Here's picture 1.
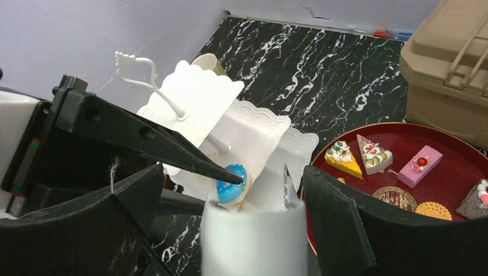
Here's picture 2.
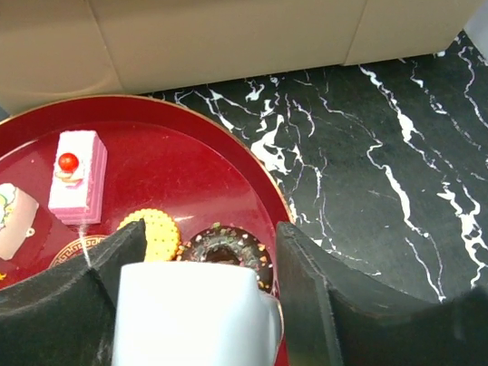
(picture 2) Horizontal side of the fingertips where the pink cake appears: left
